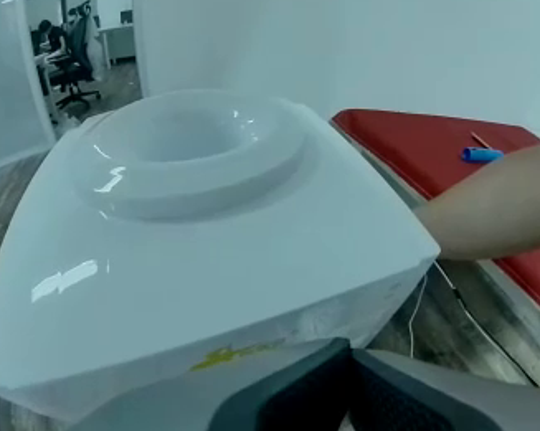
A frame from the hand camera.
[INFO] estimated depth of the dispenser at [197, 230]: 6 inches.
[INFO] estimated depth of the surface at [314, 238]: 6 inches.
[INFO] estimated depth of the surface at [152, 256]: 5 inches.
